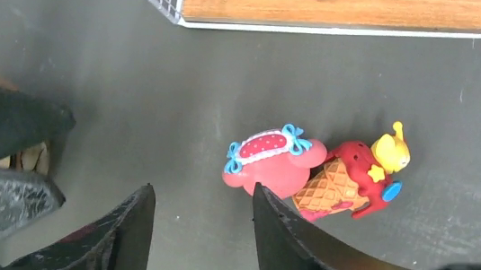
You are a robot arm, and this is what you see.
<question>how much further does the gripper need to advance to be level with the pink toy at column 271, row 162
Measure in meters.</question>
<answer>approx. 0.030 m</answer>
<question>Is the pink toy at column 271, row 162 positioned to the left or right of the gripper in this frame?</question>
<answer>right</answer>
